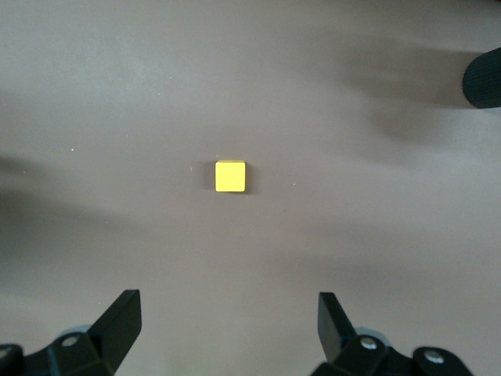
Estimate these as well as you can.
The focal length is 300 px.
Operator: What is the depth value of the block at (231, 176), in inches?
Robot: 20.2 in.
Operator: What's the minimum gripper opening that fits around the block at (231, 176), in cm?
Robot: 5.2 cm.
